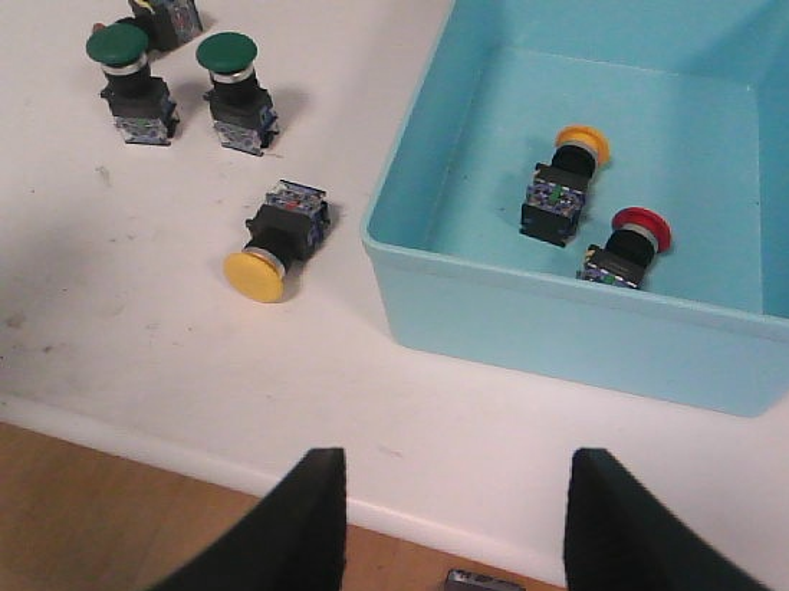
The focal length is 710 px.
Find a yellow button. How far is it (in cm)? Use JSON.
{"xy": [250, 273], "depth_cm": 42.2}
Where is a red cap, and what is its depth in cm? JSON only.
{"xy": [640, 216], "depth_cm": 44.0}
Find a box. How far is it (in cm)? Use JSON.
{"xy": [713, 94], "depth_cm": 55.5}
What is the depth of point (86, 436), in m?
0.386
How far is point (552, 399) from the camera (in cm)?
41.2
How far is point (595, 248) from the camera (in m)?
0.431
